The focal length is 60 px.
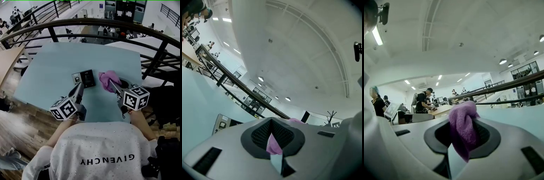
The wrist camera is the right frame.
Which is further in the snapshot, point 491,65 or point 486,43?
point 491,65

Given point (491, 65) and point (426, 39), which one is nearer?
point (426, 39)

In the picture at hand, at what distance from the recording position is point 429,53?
238.8 centimetres

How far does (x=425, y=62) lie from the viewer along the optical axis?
2.30 metres

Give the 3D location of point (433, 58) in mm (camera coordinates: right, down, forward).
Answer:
(-1019, -1451, 2431)

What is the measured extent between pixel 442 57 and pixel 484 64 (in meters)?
3.10

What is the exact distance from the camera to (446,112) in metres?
1.44

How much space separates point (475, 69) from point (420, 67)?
3063 millimetres

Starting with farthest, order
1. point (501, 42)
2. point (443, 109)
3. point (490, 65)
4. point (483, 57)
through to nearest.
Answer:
point (490, 65), point (483, 57), point (501, 42), point (443, 109)

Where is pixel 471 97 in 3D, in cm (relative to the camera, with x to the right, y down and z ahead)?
(36.6, 16.3, 113.1)

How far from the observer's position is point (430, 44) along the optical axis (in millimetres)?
2152

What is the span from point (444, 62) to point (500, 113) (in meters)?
2.83

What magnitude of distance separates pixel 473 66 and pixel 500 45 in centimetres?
238.5

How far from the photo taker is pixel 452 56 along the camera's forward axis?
109.74 inches

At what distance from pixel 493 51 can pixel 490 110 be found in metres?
4.29

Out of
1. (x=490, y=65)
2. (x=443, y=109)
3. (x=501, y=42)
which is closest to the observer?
(x=443, y=109)

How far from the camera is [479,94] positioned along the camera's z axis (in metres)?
0.90

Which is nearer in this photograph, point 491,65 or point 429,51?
point 429,51

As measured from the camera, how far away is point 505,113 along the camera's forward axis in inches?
15.10

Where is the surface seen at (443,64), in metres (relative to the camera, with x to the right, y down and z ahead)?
(-0.537, -1.206, 2.589)

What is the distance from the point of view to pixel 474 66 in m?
3.33

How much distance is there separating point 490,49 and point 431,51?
351.5cm

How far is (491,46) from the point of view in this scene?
2464 millimetres
